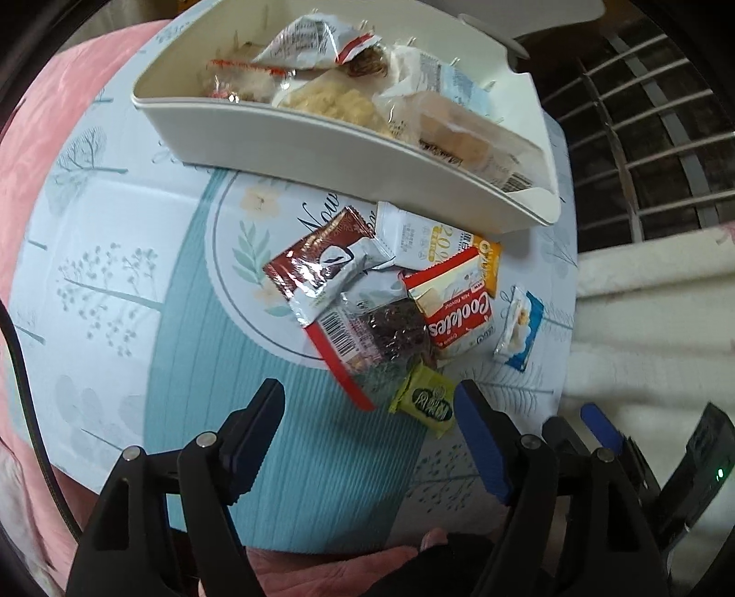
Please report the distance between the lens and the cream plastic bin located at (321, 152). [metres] approximately 0.153 m
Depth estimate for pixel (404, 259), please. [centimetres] approximately 21.4 cm
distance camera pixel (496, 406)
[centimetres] approximately 26.0 cm
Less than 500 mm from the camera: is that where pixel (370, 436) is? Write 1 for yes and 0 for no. 1
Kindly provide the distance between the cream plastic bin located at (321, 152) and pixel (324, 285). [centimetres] approximately 9.3 cm
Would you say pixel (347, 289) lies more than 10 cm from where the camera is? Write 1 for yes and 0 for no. 1
